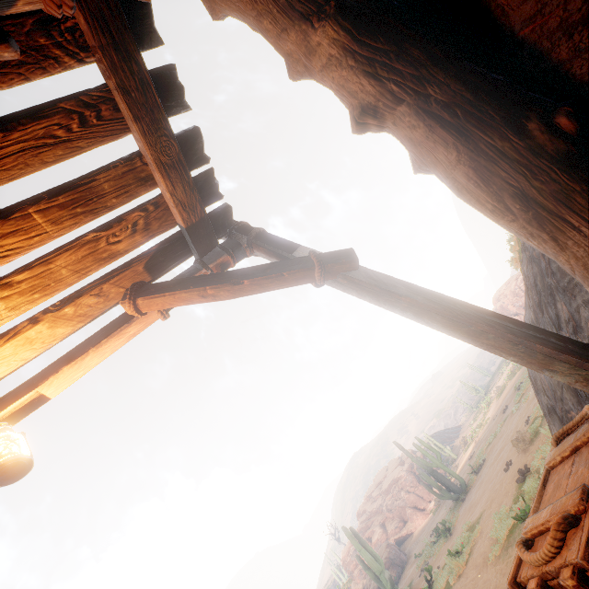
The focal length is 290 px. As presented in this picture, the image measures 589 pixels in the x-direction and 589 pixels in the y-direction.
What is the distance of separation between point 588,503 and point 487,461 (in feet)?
55.3

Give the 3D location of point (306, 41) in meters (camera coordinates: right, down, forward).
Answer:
(0.06, -1.23, 1.44)

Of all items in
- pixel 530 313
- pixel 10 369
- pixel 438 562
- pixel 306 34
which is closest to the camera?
pixel 306 34

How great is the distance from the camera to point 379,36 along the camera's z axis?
1.27 m

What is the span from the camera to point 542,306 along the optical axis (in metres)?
4.27

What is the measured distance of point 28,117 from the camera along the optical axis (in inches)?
76.1

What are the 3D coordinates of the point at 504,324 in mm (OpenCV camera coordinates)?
(1453, 207, 2035)

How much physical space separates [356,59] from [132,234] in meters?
2.33

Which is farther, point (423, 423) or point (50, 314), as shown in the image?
point (423, 423)

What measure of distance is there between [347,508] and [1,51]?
309ft

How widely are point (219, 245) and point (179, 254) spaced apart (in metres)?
0.43

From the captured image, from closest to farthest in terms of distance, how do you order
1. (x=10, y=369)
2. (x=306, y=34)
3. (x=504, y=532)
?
(x=306, y=34), (x=10, y=369), (x=504, y=532)

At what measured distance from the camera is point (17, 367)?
2.54 metres

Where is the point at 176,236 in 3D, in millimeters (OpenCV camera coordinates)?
(-1235, -610, 3076)

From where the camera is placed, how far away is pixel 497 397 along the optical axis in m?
25.2

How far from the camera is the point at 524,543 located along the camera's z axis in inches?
58.8

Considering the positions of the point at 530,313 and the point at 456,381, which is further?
the point at 456,381

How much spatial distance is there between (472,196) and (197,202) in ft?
7.92

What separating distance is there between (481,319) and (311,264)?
4.48ft

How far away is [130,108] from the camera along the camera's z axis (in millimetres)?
2189

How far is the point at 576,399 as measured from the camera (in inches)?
155

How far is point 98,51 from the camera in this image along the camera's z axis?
1.95 meters

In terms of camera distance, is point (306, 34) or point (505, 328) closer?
point (306, 34)
